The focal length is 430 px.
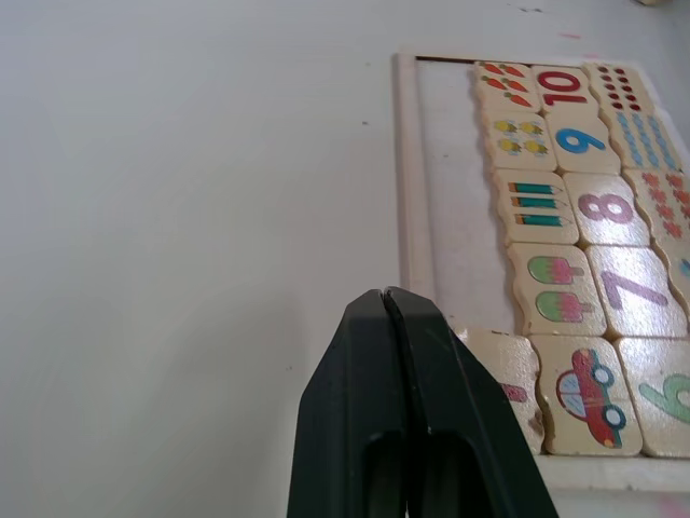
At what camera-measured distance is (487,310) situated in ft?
0.461

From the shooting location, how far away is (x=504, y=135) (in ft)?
0.601

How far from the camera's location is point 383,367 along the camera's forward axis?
68mm

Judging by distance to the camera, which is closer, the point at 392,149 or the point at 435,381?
the point at 435,381

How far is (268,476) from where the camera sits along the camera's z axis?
0.372 feet

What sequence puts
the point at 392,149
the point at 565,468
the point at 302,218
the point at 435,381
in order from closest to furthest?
the point at 435,381
the point at 565,468
the point at 302,218
the point at 392,149

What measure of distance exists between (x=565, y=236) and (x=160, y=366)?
0.146 meters

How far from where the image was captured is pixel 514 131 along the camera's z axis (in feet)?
0.607

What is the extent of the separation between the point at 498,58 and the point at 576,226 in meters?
0.111

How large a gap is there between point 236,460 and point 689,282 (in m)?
0.162

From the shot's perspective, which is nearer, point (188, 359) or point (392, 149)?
point (188, 359)

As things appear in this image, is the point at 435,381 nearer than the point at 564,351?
Yes

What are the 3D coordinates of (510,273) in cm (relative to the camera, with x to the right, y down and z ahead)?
(5.8, 0.5, 14.8)

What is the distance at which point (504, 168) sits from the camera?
17.3 cm

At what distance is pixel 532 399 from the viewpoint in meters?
0.123

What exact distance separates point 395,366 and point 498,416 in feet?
0.056

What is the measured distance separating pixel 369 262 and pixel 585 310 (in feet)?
0.244

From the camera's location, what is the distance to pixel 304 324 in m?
0.137

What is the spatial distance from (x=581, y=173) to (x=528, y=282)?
2.44 inches

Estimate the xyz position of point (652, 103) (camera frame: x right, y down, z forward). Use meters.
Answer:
(0.153, -0.077, 0.207)

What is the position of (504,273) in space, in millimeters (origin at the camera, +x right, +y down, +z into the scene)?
(55, 5, 148)

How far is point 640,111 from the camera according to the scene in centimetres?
19.8

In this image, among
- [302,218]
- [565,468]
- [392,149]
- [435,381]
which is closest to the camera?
[435,381]
